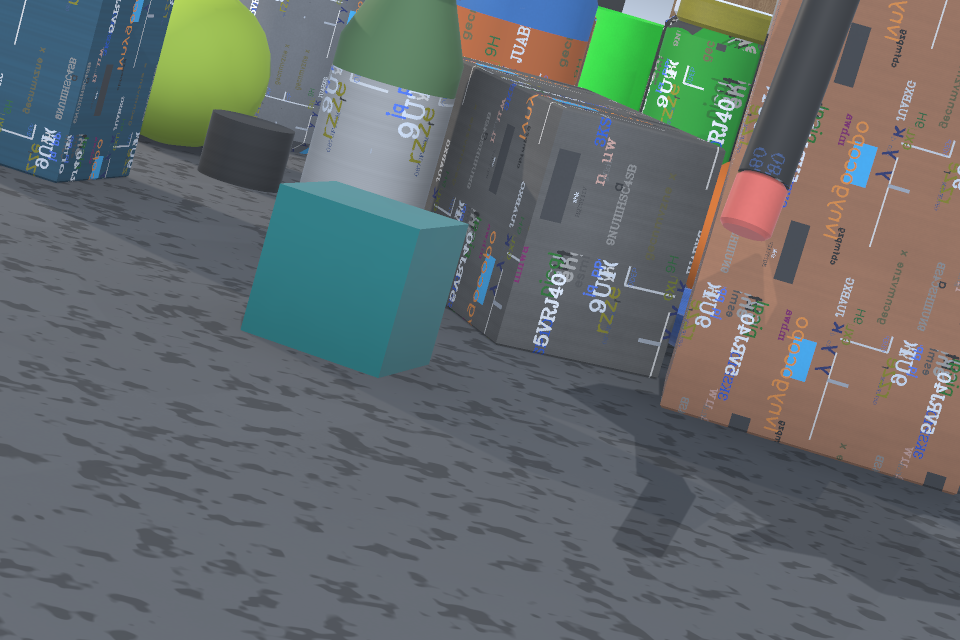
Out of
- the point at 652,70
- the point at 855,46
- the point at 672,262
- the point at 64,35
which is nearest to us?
the point at 855,46

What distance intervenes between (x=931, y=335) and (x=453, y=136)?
20.0 cm

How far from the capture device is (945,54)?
0.735 metres

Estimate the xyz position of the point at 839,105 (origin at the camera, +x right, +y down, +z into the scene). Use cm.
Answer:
(11.0, -6.6, 74.0)

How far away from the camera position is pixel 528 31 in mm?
988

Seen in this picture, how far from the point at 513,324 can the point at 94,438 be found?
277 mm

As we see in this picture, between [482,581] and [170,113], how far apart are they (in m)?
0.553

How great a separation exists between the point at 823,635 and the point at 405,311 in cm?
19.0

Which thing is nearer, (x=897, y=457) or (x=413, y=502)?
(x=413, y=502)

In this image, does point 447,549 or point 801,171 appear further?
point 801,171

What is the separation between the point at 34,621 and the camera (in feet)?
1.312

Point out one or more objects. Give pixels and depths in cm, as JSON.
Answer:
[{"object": "cylinder", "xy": [245, 151], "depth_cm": 98.1}, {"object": "cube", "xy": [353, 277], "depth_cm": 67.9}]

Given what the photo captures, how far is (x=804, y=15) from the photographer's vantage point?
526 millimetres

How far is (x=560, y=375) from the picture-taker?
0.765m

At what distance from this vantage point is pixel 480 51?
0.992 m

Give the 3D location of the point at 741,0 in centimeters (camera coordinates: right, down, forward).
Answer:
(27.6, -33.7, 254.3)

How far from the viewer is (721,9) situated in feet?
4.052

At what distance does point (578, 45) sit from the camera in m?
1.003
